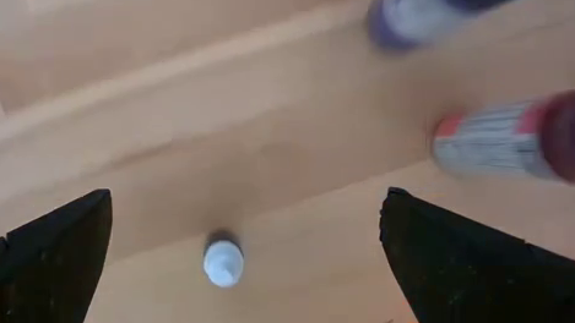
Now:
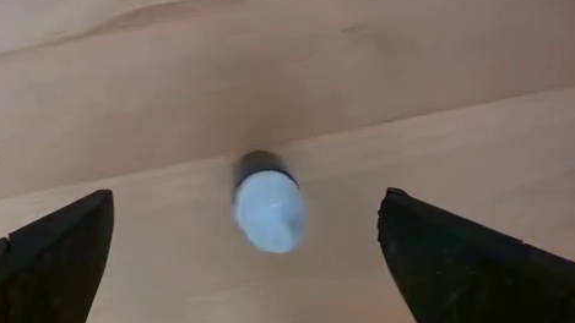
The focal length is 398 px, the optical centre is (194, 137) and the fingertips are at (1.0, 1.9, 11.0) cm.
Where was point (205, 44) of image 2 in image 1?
[180, 167]
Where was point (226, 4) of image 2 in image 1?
[190, 141]
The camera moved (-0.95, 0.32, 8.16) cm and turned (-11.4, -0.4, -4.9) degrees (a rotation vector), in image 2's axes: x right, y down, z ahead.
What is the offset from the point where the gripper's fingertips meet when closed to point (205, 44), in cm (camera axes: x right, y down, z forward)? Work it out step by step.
Match in image 1: (180, 167)
Lens distortion: small
With the camera's turn undone = (180, 167) rotated by (11.4, 0.4, 4.9) degrees = (184, 86)
Parallax in y = 86 - 44 = 42 px
Pixels from centre = 86 - 137 = -51 px
Depth = (focal length · move down - pixels from centre · move ahead) / parallax = (398 · 0.32 - (-51) · 8.16) / 42 = (127.36 - (-416.16)) / 42 = 543.52 / 42 = 12.9 cm
Right of the camera = (x - centre x) · depth / focal length = (205 - 194) · 12.9 / 398 = 0.4 cm
Down from the camera = (y - centre y) · depth / focal length = (44 - 137) · 12.9 / 398 = -3.0 cm
Offset = (right, down, depth) - fingertips = (0.4, -3.0, 12.9) - (1.0, 1.9, 11.0) = (-0.6, -4.9, 1.9) cm
Is that point where the fingertips would close? no
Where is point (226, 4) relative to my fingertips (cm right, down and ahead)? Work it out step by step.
Match in image 1: (190, 141)
Lens distortion: small
With the camera's turn undone = (190, 141) rotated by (11.4, 0.4, 4.9) degrees = (196, 61)
Parallax in y = 61 - 4 = 57 px
Pixels from centre = 61 - 137 = -76 px
Depth = (focal length · move down - pixels from centre · move ahead) / parallax = (398 · 0.32 - (-76) · 8.16) / 57 = (127.36 - (-620.16)) / 57 = 747.52 / 57 = 13.1 cm
Right of the camera = (x - centre x) · depth / focal length = (226 - 194) · 13.1 / 398 = 1.1 cm
Down from the camera = (y - centre y) · depth / focal length = (4 - 137) · 13.1 / 398 = -4.4 cm
Offset = (right, down, depth) - fingertips = (1.1, -4.4, 13.1) - (1.0, 1.9, 11.0) = (0.1, -6.3, 2.1) cm
Is that point where the fingertips would close? no
